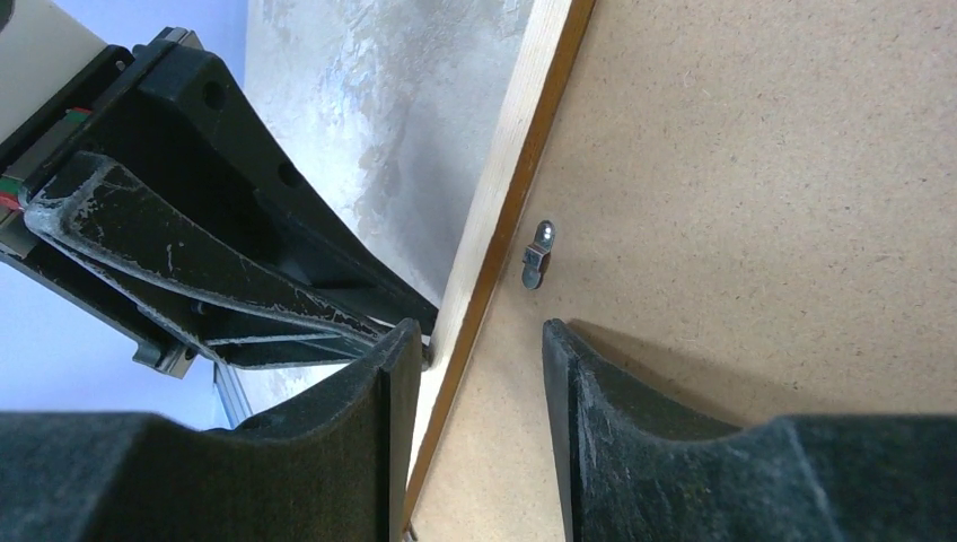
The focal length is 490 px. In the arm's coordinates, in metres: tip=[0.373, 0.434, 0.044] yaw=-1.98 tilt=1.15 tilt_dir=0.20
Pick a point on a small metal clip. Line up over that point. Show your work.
Small metal clip: at (536, 259)
Spot straight below the gripper: (531, 323)
Offset right in the picture ~ 0.004 m
Offset up in the picture ~ 0.021 m
Picture right, in the arm's axes = (cos(yaw), sin(yaw)) = (cos(-1.98), sin(-1.98)) = (-0.398, -0.917)
Picture up, in the arm's axes = (-sin(yaw), cos(yaw)) = (0.917, -0.398)
Move = offset right * picture right + offset up * picture up = 0.004 * (-0.398, -0.917) + 0.021 * (0.917, -0.398) = (0.018, -0.012) m
Goal = tip + move = (0.373, 0.434) + (0.018, -0.012) = (0.391, 0.422) m
Length of the move = sqrt(0.018**2 + (-0.012)**2) = 0.022 m
Lined up before moving (within 0.02 m)? 0.022 >= 0.02, so no
